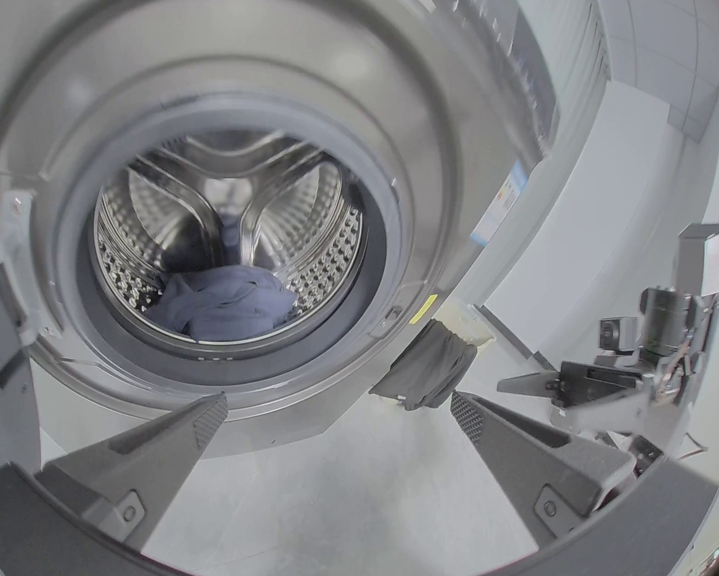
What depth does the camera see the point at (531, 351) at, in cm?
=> Somewhere near 200.8 cm.
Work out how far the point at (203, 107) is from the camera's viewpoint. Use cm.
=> I'd estimate 8.9 cm.
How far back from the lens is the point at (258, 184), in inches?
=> About 15.2 in from the camera.
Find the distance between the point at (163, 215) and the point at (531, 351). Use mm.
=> Roughly 2726 mm in a straight line.
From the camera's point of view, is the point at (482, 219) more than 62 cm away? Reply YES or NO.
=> NO
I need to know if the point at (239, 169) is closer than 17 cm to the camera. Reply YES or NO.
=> NO
